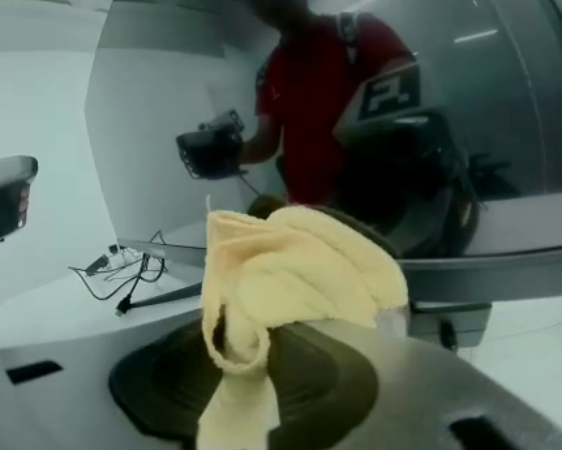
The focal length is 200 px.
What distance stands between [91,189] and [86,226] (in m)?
0.284

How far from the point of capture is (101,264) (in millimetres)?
533

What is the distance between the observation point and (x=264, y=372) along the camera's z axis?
93 millimetres

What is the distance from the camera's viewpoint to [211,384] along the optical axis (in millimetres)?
91

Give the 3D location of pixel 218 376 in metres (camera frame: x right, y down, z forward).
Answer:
(-0.032, 0.087, 0.093)

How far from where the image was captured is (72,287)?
402 mm

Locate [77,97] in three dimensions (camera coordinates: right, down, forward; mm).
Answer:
(-1596, -1028, 859)

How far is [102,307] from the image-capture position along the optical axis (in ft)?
0.959

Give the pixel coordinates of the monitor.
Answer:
(376, 77)

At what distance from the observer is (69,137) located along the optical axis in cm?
85.2

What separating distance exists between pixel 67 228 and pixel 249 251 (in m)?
1.597

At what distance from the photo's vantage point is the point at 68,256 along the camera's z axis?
851 millimetres

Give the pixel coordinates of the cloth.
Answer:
(290,266)

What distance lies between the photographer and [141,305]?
0.288m

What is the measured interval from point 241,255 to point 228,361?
0.194 feet
